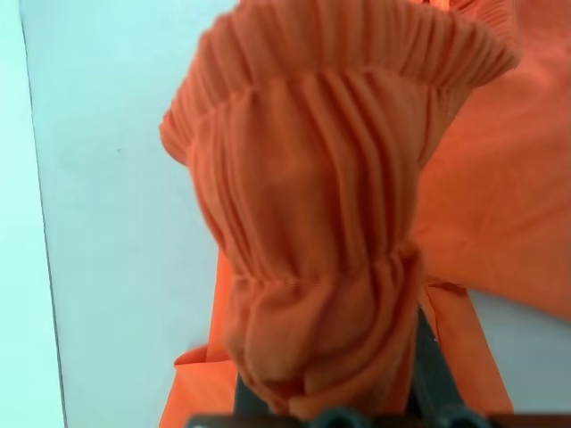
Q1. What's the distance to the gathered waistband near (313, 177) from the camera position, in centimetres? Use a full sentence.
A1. The estimated depth of the gathered waistband near (313, 177) from the camera is 5.8 cm.

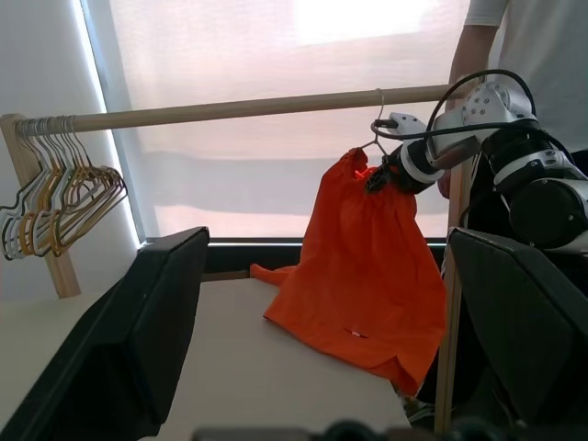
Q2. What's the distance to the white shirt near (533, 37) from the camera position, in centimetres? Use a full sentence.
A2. The estimated depth of the white shirt near (533, 37) from the camera is 61.1 cm.

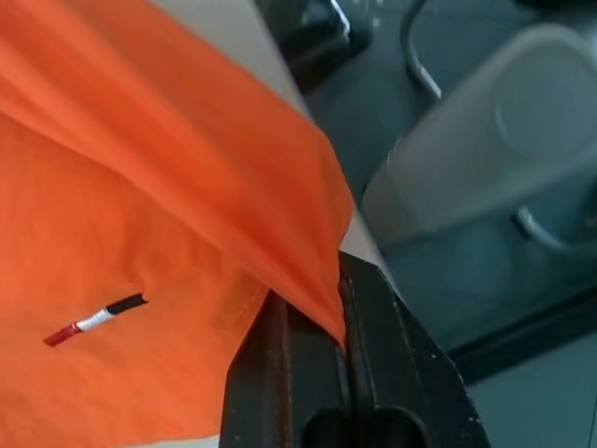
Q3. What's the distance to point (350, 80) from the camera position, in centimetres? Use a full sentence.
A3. The estimated depth of point (350, 80) from the camera is 87.9 cm.

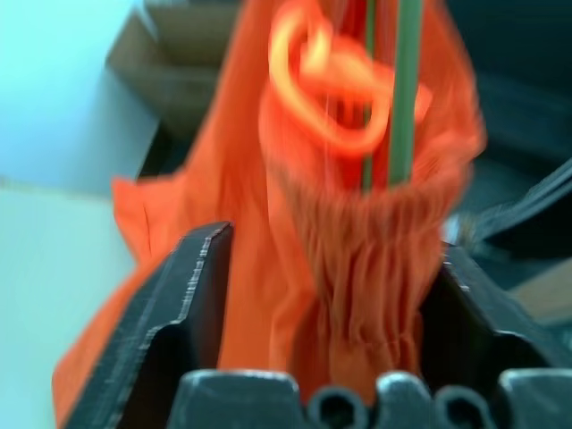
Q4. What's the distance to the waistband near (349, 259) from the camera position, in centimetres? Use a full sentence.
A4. The estimated depth of the waistband near (349, 259) from the camera is 6.4 cm.

